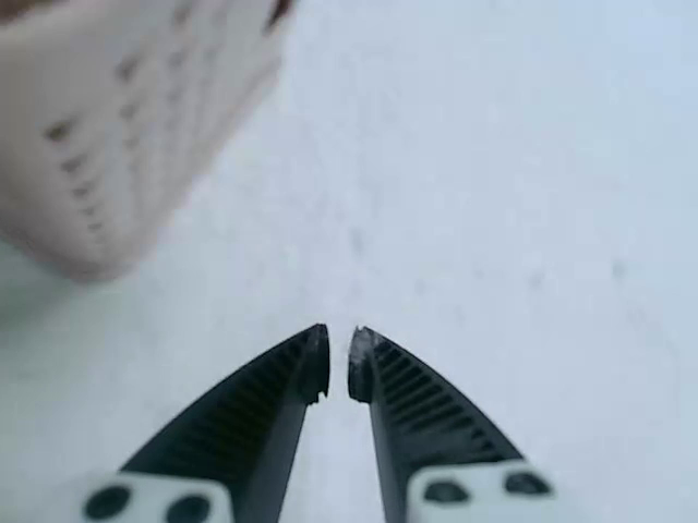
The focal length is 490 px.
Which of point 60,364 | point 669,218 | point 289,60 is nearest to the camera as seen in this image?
point 60,364

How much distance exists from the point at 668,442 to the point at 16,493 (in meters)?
0.314

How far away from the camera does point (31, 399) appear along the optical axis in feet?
0.571

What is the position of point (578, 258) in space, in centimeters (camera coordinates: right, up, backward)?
(13.3, -0.3, -28.1)

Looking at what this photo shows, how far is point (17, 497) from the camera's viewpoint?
169 millimetres

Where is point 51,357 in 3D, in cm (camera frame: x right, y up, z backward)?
(-10.5, -3.8, -18.0)

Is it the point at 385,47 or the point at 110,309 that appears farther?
the point at 385,47

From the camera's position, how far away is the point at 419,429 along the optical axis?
0.092 meters

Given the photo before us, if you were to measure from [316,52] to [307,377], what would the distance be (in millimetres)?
179

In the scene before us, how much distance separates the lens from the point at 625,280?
0.949 ft

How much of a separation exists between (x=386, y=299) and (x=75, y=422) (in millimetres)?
136

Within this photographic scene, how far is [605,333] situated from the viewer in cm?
27.7

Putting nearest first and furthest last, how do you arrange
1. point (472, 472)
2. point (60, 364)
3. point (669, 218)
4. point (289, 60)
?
1. point (472, 472)
2. point (60, 364)
3. point (289, 60)
4. point (669, 218)

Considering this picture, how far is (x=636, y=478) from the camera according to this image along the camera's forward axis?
26.4 cm

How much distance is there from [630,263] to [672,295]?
3.6cm

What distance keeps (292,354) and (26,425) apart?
11.5 cm

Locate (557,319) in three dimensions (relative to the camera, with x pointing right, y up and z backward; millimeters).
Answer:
(116, -36, -268)

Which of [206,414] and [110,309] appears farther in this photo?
[110,309]

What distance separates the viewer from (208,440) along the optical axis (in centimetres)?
8.9

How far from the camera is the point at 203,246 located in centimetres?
20.9

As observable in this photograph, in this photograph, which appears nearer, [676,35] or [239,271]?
[239,271]

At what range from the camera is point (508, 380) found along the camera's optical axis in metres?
0.251

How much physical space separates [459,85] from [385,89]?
0.046 m
